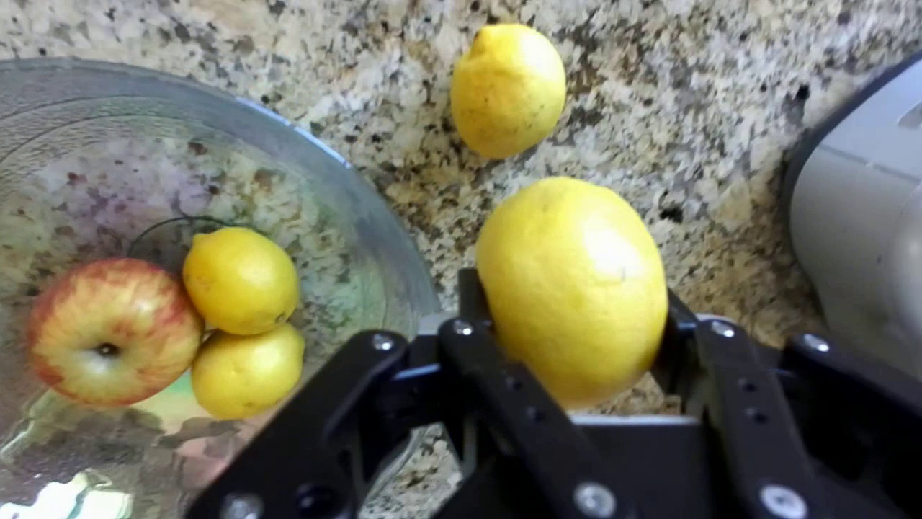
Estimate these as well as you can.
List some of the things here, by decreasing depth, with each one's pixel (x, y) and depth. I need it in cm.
gray plastic appliance: [852, 192], 31.7 cm
clear glass bowl: [98, 160], 29.9 cm
red apple: [116, 331], 26.9 cm

